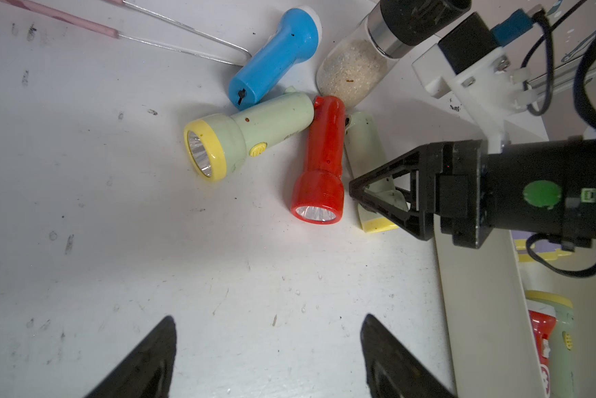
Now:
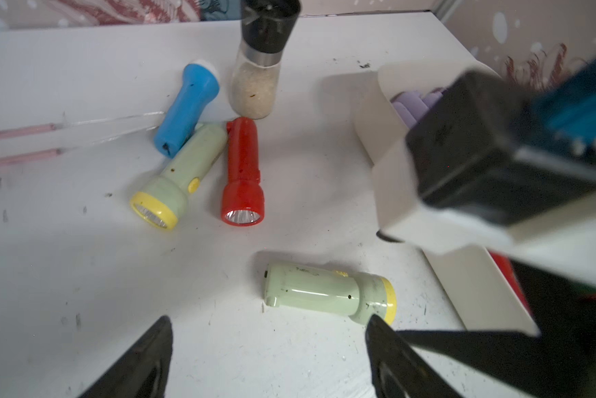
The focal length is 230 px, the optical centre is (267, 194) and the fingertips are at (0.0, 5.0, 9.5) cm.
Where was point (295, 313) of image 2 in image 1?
[305, 341]
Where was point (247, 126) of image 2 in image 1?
[339, 112]
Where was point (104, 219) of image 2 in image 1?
[141, 137]
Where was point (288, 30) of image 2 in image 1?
[442, 25]
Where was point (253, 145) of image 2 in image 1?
[341, 137]
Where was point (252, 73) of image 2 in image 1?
[361, 55]
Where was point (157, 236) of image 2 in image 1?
[194, 185]
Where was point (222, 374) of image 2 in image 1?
[208, 378]
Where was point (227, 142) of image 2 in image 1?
[312, 120]
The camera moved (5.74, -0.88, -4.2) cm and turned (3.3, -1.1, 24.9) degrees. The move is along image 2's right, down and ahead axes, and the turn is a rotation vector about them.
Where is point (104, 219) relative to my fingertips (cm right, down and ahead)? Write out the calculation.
In image 1: (141, 137)
Lens distortion: small
Without the rotation = (141, 137) rotated by (-3.3, 1.1, -24.9) degrees = (138, 207)
Shift in x = 138 - 104 = 34 px
Pixels from centre = 138 - 267 = -129 px
Depth = (focal length * move right - pixels from centre * move ahead) / shift = (230 * 5.74 - (-129) * (-4.2)) / 34 = (1320.2 - 541.8) / 34 = 778.4 / 34 = 22.9 cm
Right of the camera = (x - centre x) * depth / focal length = (104 - 267) * 22.9 / 230 = -16.2 cm
Down from the camera = (y - centre y) * depth / focal length = (219 - 194) * 22.9 / 230 = 2.5 cm
From the fingertips = (right, down, depth) - fingertips = (-16.2, 2.5, 22.9) - (0.0, 5.0, 9.5) = (-16.2, -2.5, 13.4) cm
Between the fingers? no
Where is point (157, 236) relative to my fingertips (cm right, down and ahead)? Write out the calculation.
In image 1: (194, 185)
Lens distortion: small
Without the rotation = (194, 185) rotated by (-3.3, 1.1, -24.9) degrees = (204, 228)
Shift in x = 204 - 157 = 47 px
Pixels from centre = 204 - 267 = -63 px
Depth = (focal length * move right - pixels from centre * move ahead) / shift = (230 * 5.74 - (-63) * (-4.2)) / 47 = (1320.2 - 264.6) / 47 = 1055.6 / 47 = 22.5 cm
Right of the camera ≈ -10.8 cm
Down from the camera ≈ 3.9 cm
From the fingertips = (right, down, depth) - fingertips = (-10.8, 3.9, 22.5) - (0.0, 5.0, 9.5) = (-10.8, -1.1, 13.0) cm
Between the fingers? no
